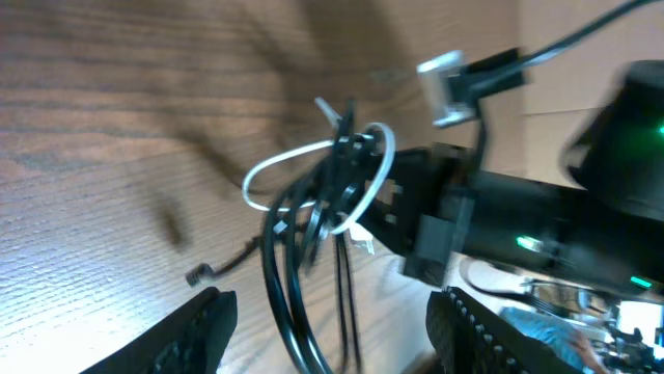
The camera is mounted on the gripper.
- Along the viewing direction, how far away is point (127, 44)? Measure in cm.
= 21.7
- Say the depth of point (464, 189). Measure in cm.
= 18.1
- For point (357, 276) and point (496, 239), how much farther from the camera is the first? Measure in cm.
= 19.0
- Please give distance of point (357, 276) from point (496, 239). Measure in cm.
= 21.5
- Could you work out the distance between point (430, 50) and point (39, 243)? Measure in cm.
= 47.2
